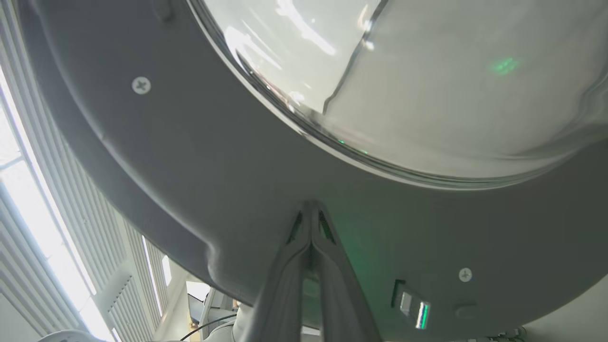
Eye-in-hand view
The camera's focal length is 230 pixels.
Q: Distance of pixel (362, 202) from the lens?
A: Approx. 12.6 cm.
